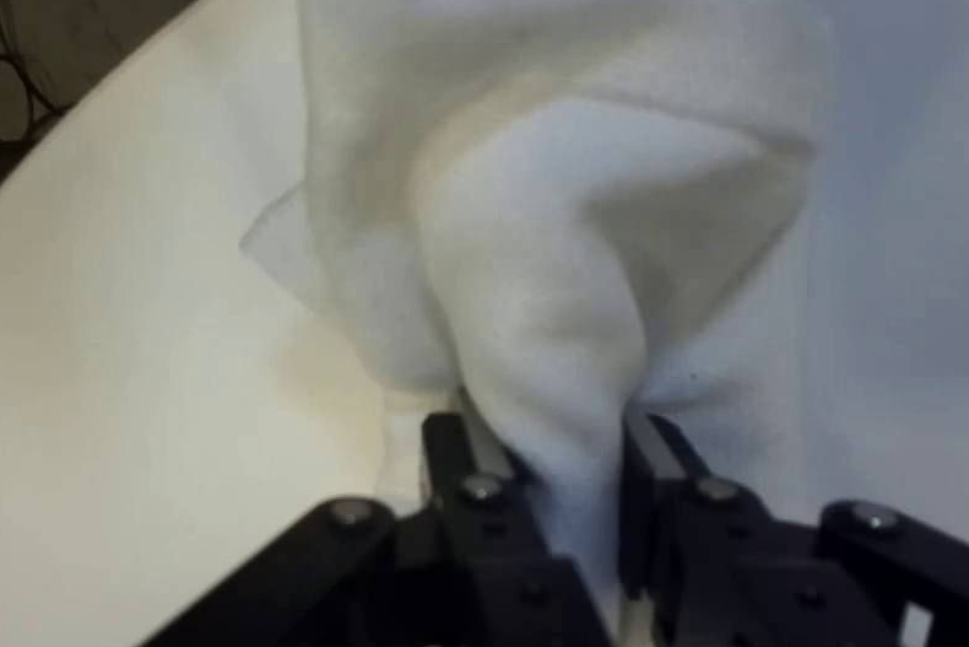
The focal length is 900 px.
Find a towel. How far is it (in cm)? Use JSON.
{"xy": [536, 232], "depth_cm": 13.9}
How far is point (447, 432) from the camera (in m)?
0.16
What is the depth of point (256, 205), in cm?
20.8
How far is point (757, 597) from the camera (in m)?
0.10
